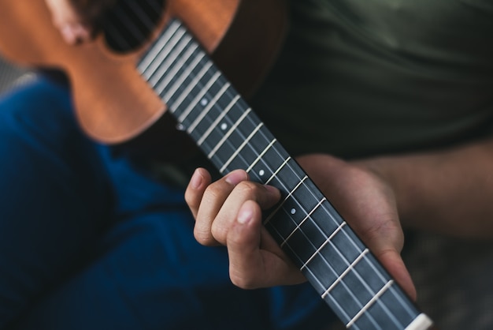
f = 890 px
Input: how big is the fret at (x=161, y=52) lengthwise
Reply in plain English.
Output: close to 4.5 centimetres
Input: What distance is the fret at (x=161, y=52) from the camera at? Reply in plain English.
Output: 63.5 centimetres, roughly.
